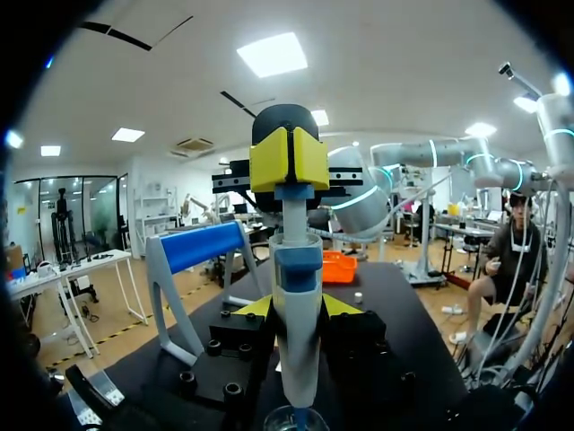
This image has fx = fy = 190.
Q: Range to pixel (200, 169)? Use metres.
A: 5.488 m
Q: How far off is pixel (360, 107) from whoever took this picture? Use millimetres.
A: 2599 mm
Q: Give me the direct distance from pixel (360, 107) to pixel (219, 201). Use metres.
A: 3.051 m
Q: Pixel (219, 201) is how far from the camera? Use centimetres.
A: 341.7 cm
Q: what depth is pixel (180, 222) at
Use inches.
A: 176.7 in
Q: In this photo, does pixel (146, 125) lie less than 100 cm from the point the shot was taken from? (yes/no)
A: no
